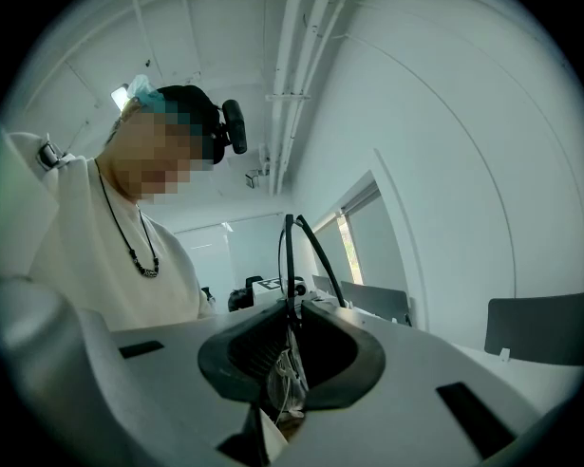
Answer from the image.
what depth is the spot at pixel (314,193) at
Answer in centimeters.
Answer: 181.5 centimeters.
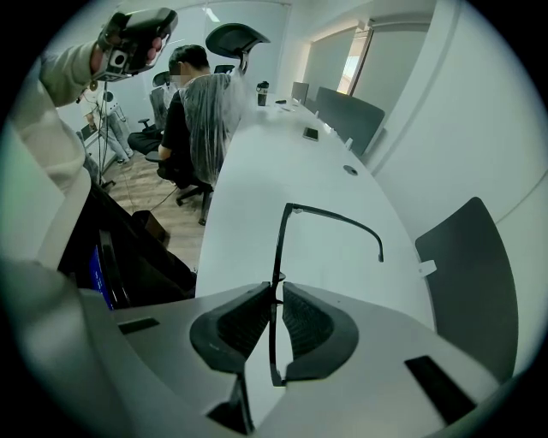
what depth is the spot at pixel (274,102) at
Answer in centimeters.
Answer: 104.2 centimeters.
